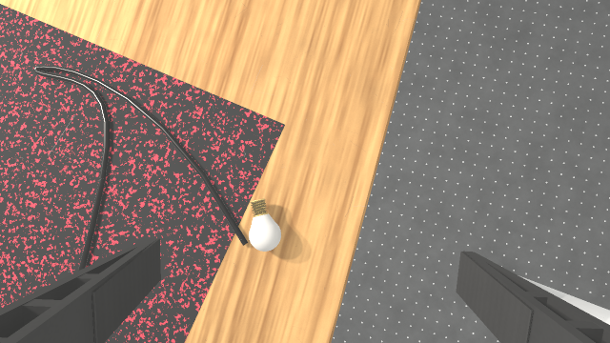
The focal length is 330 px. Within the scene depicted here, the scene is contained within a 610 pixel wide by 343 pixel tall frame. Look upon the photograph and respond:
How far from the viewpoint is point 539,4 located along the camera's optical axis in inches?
38.23

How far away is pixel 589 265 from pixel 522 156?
32.6 cm

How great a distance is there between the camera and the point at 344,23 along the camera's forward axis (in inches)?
12.49

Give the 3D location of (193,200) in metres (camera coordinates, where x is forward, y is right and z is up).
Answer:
(0.315, -0.105, -0.027)

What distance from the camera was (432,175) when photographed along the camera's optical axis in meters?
0.953

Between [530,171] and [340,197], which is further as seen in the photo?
[530,171]

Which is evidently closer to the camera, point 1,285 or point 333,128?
point 333,128

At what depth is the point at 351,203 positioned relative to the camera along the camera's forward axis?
0.297 metres

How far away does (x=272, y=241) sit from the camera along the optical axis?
278mm

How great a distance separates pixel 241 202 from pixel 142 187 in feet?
0.328

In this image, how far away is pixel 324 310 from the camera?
0.951 ft

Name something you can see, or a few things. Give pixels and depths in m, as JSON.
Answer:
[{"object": "bulb", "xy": [263, 228], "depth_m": 0.278}]

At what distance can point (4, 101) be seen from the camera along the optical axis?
352mm

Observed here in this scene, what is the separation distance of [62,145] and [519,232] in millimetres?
1025

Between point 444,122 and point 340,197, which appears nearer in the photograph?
point 340,197

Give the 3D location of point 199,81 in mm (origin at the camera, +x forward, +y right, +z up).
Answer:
(328, -104, 89)

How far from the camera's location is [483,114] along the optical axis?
95.5cm

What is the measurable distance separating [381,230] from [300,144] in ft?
2.320
